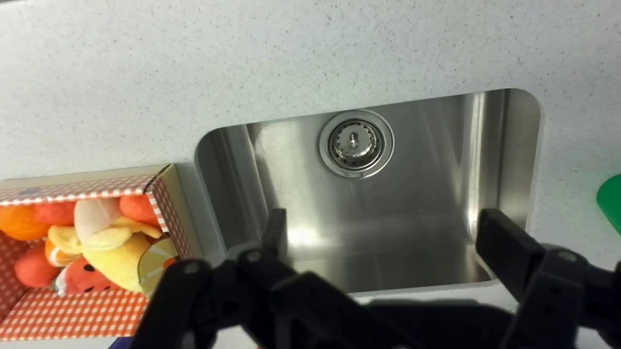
front-most of the watermelon toy at [84, 277], the point at [442, 212]	the watermelon toy at [84, 277]
depth reading for the point at [419, 228]	56.4 cm
deeper object, the point at [396, 205] vs the point at [92, 253]	the point at [396, 205]
the point at [568, 161] depth (from camera)	39.2 cm
the point at [405, 266] depth from viewpoint	54.0 cm
the point at [404, 107] depth from viewpoint	51.0 cm
spatial distance the point at [396, 205] to the watermelon toy at [84, 277]	42.7 cm
